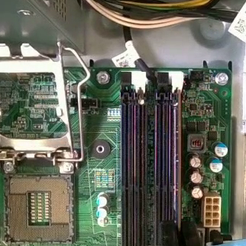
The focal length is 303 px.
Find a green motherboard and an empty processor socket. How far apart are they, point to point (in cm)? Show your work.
Green motherboard: at (104, 180), depth ≈ 18.6 cm
Empty processor socket: at (39, 206), depth ≈ 18.5 cm
Gap across the image ≈ 4.3 cm
Depth gap = 18.6 − 18.5 = 0.1 cm
Straight-line distance = √(gap across the image² + depth gap²) = √(4.3² + 0.1²) = 4.3 cm
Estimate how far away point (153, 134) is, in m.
0.175
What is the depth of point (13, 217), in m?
0.185
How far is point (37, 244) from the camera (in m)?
0.188
